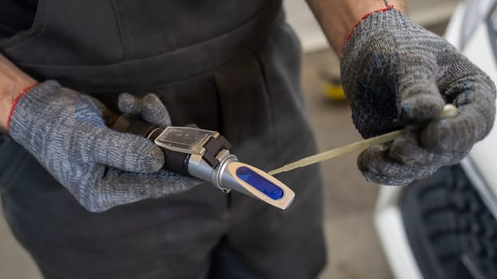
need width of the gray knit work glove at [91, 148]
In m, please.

0.095 m, roughly.

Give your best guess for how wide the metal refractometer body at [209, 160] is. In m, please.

About 0.034 m, judging by the image.

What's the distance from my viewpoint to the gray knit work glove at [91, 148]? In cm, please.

Maybe 55.9 cm.

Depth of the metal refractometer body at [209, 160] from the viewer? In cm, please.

Roughly 52.9 cm from the viewpoint.

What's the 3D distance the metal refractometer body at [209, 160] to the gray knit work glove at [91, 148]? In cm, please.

The distance is about 9.7 cm.

